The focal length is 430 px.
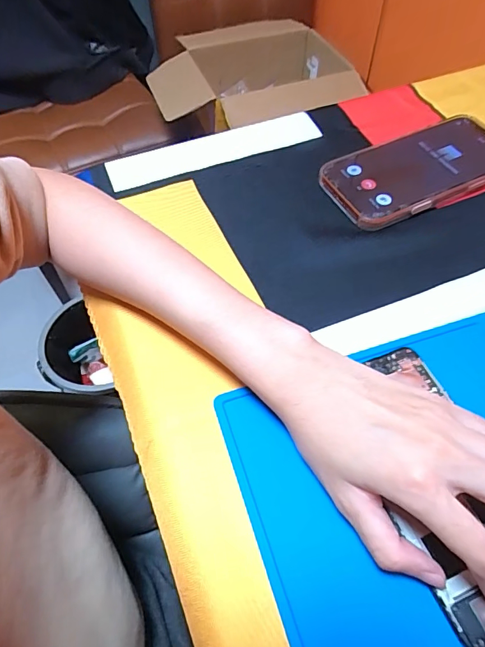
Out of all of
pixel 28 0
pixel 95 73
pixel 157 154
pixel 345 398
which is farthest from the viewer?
pixel 95 73

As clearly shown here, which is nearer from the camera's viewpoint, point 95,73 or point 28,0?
point 28,0

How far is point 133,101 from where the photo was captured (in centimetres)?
104.8

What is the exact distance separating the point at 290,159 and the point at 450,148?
0.457ft

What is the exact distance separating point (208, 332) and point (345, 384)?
8.2 cm

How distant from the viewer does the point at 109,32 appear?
1084mm

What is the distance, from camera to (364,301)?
306mm

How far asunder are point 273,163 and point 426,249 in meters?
0.160

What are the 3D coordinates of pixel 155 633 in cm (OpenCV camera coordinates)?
(-8.0, 28.4, 37.9)

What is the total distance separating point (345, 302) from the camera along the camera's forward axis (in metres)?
0.306

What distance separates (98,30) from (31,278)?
62.3 centimetres

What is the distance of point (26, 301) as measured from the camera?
1.105 metres

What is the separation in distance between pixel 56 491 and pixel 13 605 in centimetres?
7.7

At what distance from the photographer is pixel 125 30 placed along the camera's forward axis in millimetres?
1111

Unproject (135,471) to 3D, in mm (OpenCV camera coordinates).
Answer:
(-116, 161, 460)

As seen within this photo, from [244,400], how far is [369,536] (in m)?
0.102

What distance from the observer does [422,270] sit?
1.046 ft

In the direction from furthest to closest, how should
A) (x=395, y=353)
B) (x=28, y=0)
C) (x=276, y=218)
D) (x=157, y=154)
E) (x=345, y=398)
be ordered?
(x=28, y=0), (x=157, y=154), (x=276, y=218), (x=395, y=353), (x=345, y=398)

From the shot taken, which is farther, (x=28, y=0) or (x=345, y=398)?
(x=28, y=0)

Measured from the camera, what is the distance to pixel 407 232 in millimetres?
347

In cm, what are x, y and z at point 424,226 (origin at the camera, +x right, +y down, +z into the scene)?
(14.7, -7.7, 34.9)

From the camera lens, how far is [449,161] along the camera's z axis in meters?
0.378
